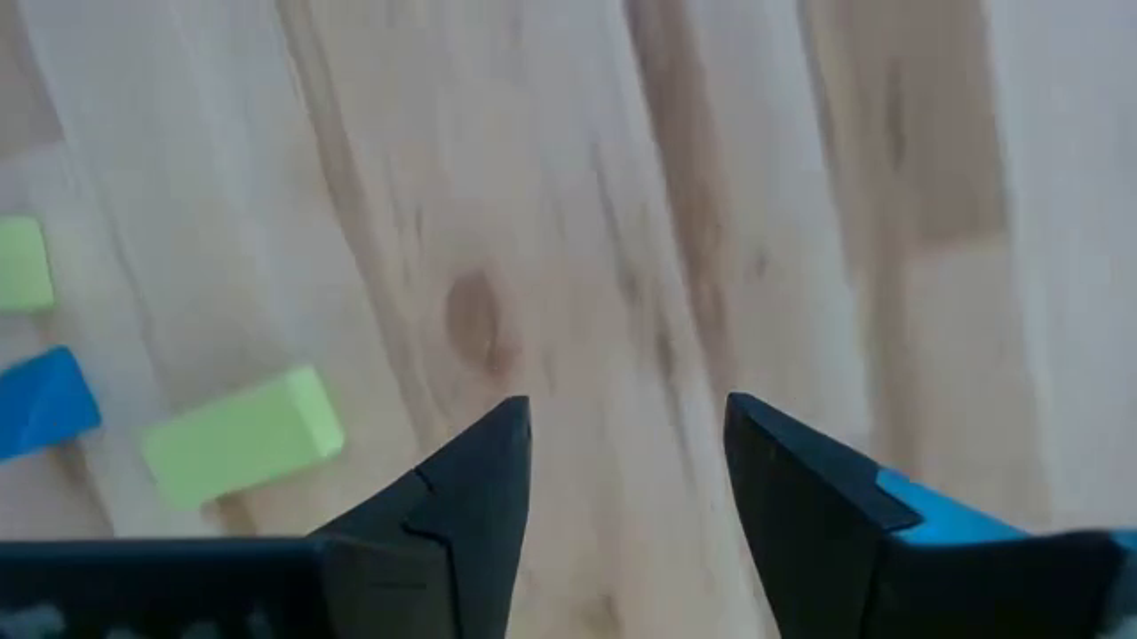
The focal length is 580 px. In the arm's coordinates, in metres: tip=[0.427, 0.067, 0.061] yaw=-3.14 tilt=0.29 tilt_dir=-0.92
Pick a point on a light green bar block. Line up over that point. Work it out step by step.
Light green bar block: pixel (267, 432)
Spot straight below the gripper: (654, 351)
Gap right in the picture ~ -0.127 m
Gap up in the picture ~ -0.031 m
Picture right, in the arm's axes = (cos(yaw), sin(yaw)) = (cos(-3.14), sin(-3.14)) = (-1.000, -0.002)
Picture up, in the arm's axes = (-sin(yaw), cos(yaw)) = (0.002, -1.000)
Move = gap right * picture right + gap up * picture up = -0.127 * (-1.000, -0.002) + (-0.031) * (0.002, -1.000) = (0.127, 0.031) m
Goal = tip + move = (0.427, 0.067) + (0.127, 0.031) = (0.554, 0.098) m
Distance to move = sqrt(0.127**2 + 0.031**2) = 0.131 m
Already lined up (within 0.02 m)? 0.131 >= 0.02, so no
